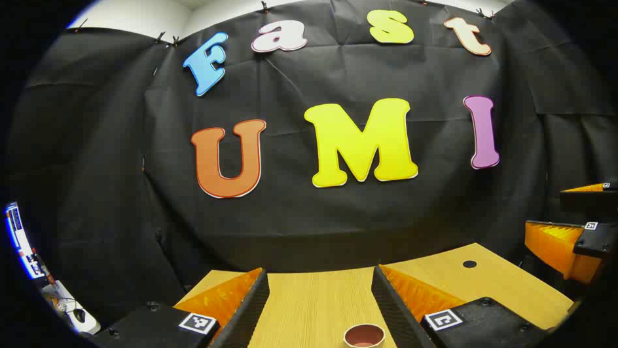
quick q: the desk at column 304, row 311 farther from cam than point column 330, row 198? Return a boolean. false
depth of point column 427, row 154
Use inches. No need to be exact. 26 inches
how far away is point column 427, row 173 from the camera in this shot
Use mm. 650 millimeters
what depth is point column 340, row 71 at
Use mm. 692 millimeters
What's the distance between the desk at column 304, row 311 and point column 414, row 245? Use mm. 474 millimeters
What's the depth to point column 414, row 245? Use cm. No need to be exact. 67 centimeters
